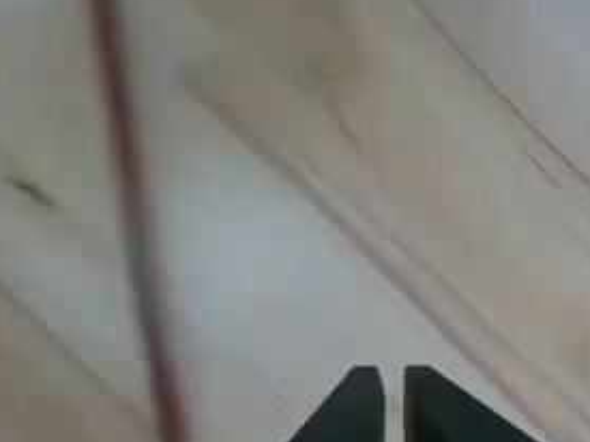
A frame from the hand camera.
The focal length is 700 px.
What's the camera's distance to the spot at pixel <185, 101>? [cm] Number only.
Answer:
21.1
camera to the spot at pixel <249, 256> distance pls
[cm] Number only.
Answer:
20.1
Check: the spot at pixel <177, 196> nearer than 40 centimetres to camera? True or false?
Answer:
true
